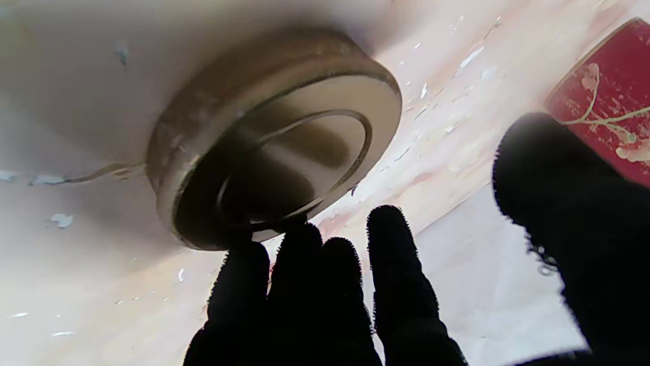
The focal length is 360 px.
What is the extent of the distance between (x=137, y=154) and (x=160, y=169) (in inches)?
0.49

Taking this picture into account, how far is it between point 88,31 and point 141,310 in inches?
5.95

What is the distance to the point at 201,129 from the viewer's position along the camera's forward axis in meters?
0.091

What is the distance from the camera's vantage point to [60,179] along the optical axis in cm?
9.6

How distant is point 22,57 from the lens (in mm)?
71

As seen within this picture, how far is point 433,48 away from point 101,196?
140mm

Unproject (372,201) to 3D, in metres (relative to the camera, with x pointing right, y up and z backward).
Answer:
(0.035, -0.014, -0.267)

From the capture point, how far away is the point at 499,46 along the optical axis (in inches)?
7.69

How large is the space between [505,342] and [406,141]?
359mm

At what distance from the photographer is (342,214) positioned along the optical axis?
0.250 metres

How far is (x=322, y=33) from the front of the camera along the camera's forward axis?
108 millimetres

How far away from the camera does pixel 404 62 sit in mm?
152

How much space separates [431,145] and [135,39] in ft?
0.675

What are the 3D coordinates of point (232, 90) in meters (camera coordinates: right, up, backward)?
(-0.024, 0.024, -0.092)

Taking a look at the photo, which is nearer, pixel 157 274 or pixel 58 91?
pixel 58 91

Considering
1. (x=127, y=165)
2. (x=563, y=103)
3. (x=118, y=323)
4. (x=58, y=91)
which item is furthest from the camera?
(x=563, y=103)

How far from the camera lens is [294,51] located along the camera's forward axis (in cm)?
9.8

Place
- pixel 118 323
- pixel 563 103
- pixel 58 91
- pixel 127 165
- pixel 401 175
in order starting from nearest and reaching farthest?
1. pixel 58 91
2. pixel 127 165
3. pixel 118 323
4. pixel 401 175
5. pixel 563 103

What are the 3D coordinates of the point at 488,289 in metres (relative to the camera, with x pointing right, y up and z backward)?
(0.217, -0.142, -0.475)

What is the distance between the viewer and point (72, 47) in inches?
2.93

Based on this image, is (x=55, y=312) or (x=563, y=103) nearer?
(x=55, y=312)

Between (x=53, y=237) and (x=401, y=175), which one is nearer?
(x=53, y=237)

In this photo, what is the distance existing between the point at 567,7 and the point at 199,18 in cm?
21.7
